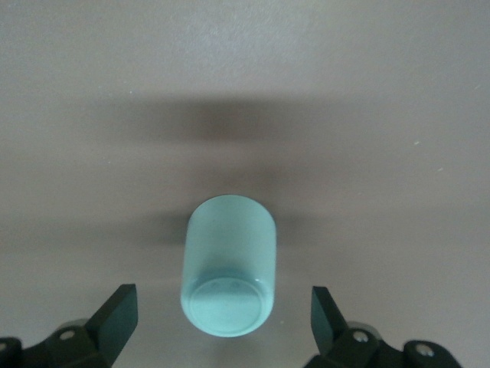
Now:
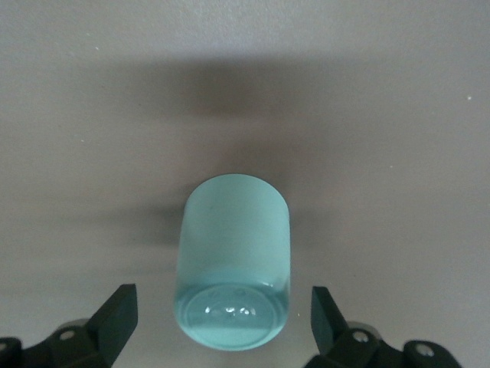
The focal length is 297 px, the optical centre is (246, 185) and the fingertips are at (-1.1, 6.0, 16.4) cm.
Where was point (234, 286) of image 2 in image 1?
[231, 280]
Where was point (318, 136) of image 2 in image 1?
[305, 163]
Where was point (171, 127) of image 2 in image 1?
[179, 155]
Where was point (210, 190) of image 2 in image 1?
[211, 207]
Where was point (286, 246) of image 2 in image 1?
[273, 253]
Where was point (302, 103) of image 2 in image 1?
[291, 136]
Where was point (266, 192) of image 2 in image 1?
[258, 209]
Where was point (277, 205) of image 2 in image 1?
[267, 220]
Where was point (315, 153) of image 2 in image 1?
[301, 178]
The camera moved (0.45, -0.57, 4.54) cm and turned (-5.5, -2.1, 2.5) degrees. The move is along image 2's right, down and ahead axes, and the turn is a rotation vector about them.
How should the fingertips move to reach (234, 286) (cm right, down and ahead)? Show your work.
Same point in image 1: (231, 280)
Lens distortion: small
Corrected for the turn = (231, 280) rotated by (5.5, 2.1, -2.5) degrees = (246, 250)
Parallax in y = 250 - 286 = -36 px
Pixels from centre = 250 - 185 = 65 px
Depth = (focal length × move down - pixels from centre × move ahead) / parallax = (297 × (-0.57) - 65 × 4.54) / (-36) = (-169.29 - 295.1) / (-36) = -464.39 / (-36) = 12.9 cm
Right of the camera = (x - centre x) × depth / focal length = (234 - 246) × 12.9 / 297 = -0.5 cm
Down from the camera = (y - centre y) × depth / focal length = (286 - 185) × 12.9 / 297 = 4.4 cm
From the fingertips = (right, down, depth) - fingertips = (-0.5, 4.4, 12.9) - (-1.1, 6.0, 16.4) = (0.6, -1.6, -3.5) cm
Would the fingertips close on that exact spot? no
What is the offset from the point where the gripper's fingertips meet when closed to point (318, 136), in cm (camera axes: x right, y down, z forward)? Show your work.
Same point in image 1: (305, 163)
Lens distortion: small
Corrected for the turn = (305, 163) rotated by (5.5, 2.1, -2.5) degrees = (316, 131)
Parallax in y = 131 - 136 = -5 px, too small to triangulate
Depth by eye ≈ 18.5 cm
Right of the camera = (x - centre x) × depth / focal length = (318 - 246) × 18.5 / 297 = 4.5 cm
Down from the camera = (y - centre y) × depth / focal length = (136 - 185) × 18.5 / 297 = -3.1 cm
From the fingertips = (right, down, depth) - fingertips = (4.5, -3.1, 18.5) - (-1.1, 6.0, 16.4) = (5.6, -9.1, 2.1) cm
Would the fingertips close on that exact spot? no
